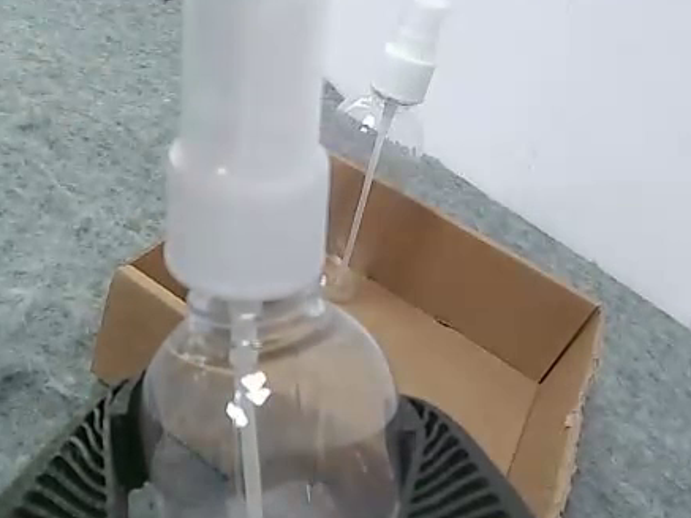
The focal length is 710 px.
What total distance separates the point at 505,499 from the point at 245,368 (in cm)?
4.0

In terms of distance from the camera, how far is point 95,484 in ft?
0.327

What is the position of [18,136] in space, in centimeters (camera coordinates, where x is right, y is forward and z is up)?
(-16.4, 35.0, 6.2)

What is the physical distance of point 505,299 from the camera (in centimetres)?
36.0

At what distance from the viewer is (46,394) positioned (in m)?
0.235

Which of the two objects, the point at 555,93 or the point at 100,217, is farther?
the point at 555,93

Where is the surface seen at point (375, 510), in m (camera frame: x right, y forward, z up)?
(0.005, 0.112, -0.039)

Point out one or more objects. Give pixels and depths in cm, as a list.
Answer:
- bottle [312,376]: 10.5 cm

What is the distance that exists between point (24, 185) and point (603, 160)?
36.0 cm

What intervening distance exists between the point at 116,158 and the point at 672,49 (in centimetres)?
33.2

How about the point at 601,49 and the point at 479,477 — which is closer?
the point at 479,477

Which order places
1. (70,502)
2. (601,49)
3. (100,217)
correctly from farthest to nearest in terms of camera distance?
(601,49) → (100,217) → (70,502)

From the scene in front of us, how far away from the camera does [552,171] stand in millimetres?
510

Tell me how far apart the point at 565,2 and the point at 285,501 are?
0.437 metres

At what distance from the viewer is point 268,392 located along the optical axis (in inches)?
4.04

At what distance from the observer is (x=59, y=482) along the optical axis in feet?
0.319

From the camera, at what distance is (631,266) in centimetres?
50.0

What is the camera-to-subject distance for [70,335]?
25.7 cm
